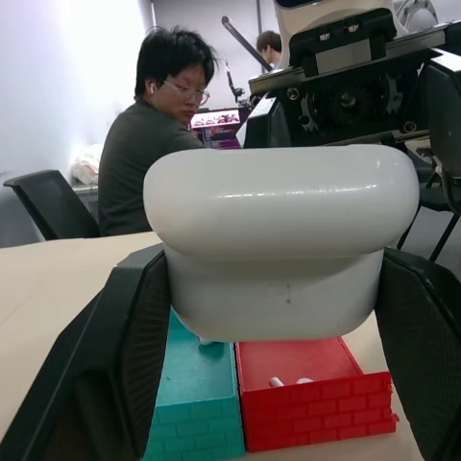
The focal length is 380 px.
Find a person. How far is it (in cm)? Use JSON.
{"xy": [152, 134], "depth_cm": 94.5}
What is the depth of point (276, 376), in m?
0.274
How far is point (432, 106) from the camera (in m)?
0.127
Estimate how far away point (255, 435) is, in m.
0.214
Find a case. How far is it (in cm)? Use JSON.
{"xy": [278, 240], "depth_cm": 7.4}
